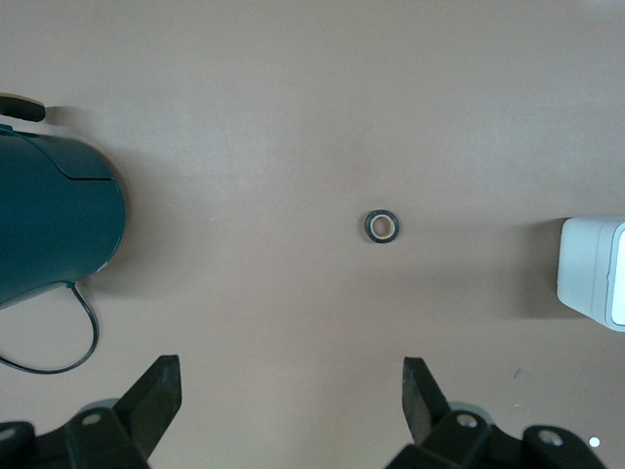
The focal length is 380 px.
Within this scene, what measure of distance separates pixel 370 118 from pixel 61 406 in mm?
720

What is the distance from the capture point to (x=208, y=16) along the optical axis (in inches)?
22.31

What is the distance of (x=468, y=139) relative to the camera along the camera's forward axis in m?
0.584

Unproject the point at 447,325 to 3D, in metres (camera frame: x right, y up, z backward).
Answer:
(0.219, -0.144, -0.625)

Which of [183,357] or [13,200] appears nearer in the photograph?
[13,200]

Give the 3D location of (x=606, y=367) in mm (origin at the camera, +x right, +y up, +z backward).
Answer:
(490, -217, -631)

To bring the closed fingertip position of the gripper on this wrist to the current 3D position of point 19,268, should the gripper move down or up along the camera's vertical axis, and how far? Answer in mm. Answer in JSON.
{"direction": "up", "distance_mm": 31}

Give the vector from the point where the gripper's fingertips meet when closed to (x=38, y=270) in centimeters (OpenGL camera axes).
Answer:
(-30.9, 2.6, -26.8)

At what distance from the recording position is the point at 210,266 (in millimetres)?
620

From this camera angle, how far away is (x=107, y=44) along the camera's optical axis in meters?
0.574

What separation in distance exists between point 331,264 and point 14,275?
408 millimetres

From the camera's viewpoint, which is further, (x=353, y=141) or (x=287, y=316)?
(x=287, y=316)

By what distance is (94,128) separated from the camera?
0.592m

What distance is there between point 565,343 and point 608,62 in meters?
0.445

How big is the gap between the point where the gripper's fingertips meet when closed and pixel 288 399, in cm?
53.1

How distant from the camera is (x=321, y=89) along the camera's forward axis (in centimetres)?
57.9

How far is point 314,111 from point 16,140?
1.274 feet

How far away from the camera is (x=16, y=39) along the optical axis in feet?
1.889

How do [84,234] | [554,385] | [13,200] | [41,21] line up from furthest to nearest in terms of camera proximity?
[554,385]
[41,21]
[84,234]
[13,200]

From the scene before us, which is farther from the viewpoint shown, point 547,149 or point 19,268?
point 547,149

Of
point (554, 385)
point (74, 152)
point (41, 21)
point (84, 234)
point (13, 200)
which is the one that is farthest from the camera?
point (554, 385)

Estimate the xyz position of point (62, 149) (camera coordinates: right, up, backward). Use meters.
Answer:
(-0.347, 0.123, -0.515)

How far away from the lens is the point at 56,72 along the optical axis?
1.908ft

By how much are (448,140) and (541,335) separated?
0.359 meters

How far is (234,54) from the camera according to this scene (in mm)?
574

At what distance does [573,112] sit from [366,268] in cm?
39.8

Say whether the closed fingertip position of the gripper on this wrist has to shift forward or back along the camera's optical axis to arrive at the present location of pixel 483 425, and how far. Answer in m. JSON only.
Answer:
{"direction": "back", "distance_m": 0.061}
